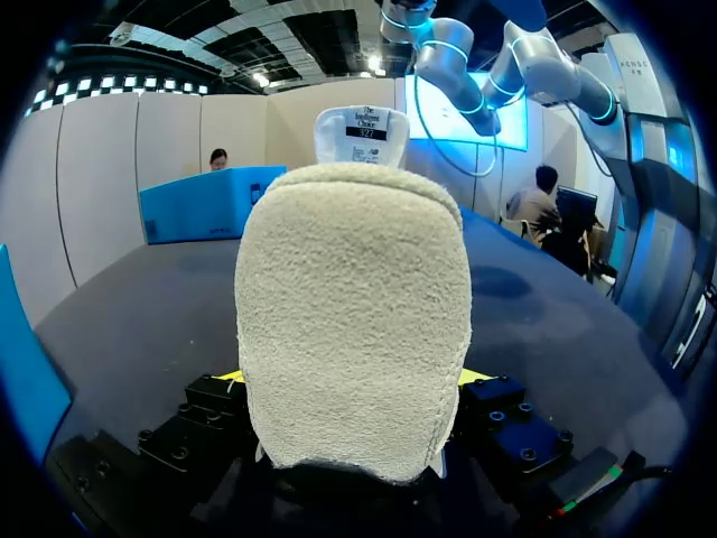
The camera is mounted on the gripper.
How far into the scene is the tongue at pixel [361, 133], counting from the camera? Round it. 6 inches
I want the one farther from the camera, the surface at [220, 137] or the surface at [400, 133]. the surface at [220, 137]
Are the camera and the surface at [223, 141] separated by more than 40 inches? Yes or no? yes
Hey, which is nearer the camera, the surface at [304, 157] or the surface at [492, 346]? the surface at [492, 346]
